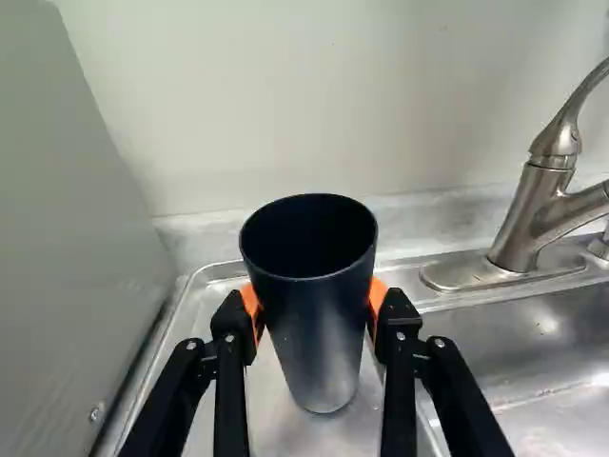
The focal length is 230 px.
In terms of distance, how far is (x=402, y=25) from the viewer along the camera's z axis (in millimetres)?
260

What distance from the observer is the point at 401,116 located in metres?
0.314

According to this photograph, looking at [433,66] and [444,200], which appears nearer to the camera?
[433,66]

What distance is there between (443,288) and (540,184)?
0.167 m

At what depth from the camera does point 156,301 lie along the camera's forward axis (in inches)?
10.84

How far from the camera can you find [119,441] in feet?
0.568

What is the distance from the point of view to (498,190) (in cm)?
37.5

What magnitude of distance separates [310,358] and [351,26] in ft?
1.107

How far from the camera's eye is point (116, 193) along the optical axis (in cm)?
22.8

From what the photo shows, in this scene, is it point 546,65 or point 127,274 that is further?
point 546,65

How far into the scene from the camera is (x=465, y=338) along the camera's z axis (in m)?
0.297

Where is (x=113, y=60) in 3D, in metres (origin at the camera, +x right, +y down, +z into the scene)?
(-0.221, -0.195, 0.245)

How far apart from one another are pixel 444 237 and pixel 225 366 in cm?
39.8

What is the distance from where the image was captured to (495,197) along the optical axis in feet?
1.223

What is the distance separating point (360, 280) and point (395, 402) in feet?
0.167

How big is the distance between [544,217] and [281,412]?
0.359 meters

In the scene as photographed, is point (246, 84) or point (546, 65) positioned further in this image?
point (546, 65)

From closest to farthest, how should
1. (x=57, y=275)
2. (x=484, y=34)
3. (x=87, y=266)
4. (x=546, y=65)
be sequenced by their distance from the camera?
(x=57, y=275), (x=87, y=266), (x=484, y=34), (x=546, y=65)

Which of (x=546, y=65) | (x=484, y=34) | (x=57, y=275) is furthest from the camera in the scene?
(x=546, y=65)

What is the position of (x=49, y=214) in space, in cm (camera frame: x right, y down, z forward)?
(-18.9, -1.5, 15.9)

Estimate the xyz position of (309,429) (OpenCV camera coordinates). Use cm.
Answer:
(-0.3, 16.4, 19.2)

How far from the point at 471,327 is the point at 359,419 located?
0.201 meters

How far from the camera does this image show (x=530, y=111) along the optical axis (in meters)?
0.330
